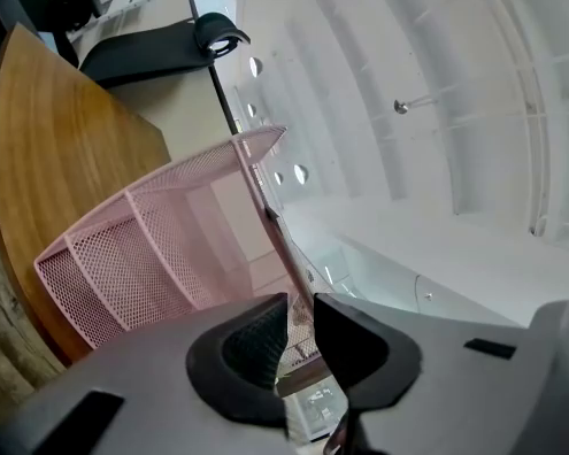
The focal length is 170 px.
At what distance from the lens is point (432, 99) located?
1.464 metres

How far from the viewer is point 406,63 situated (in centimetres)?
151.8

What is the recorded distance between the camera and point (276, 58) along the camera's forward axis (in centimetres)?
384.5

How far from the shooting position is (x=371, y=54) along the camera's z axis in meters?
1.898
